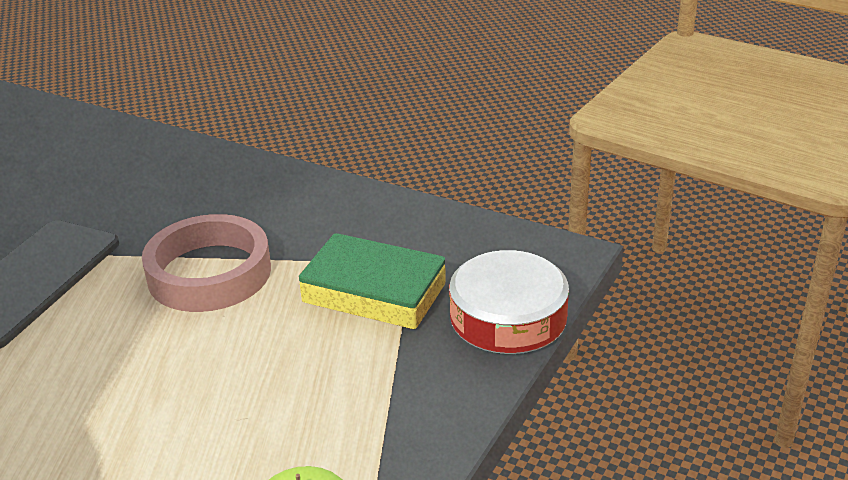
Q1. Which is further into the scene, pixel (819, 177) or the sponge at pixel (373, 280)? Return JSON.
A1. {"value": "pixel (819, 177)"}

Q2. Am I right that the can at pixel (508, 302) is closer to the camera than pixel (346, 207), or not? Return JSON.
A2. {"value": true}

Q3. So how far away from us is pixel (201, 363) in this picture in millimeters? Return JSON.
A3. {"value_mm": 730}

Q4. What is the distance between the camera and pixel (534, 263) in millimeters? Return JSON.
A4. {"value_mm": 759}

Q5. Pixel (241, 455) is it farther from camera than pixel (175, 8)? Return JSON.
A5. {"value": false}

